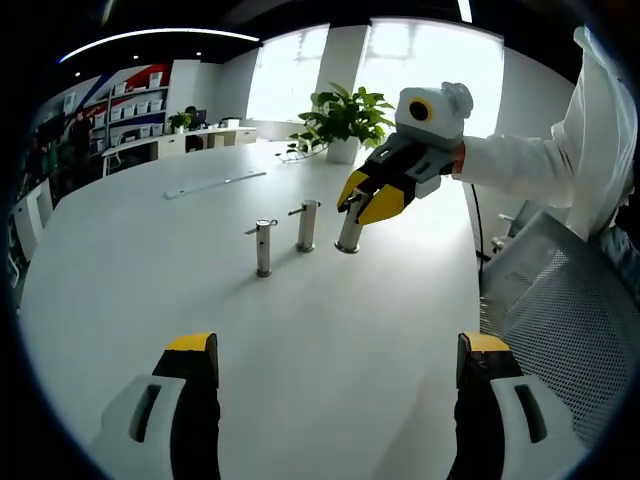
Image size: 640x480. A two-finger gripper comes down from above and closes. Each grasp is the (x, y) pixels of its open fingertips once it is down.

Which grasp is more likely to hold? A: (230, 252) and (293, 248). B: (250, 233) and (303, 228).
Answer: A

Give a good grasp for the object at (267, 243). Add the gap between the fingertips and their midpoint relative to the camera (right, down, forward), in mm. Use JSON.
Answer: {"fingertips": [[254, 241], [273, 256]], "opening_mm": 32, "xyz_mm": [-72, 4, 211]}

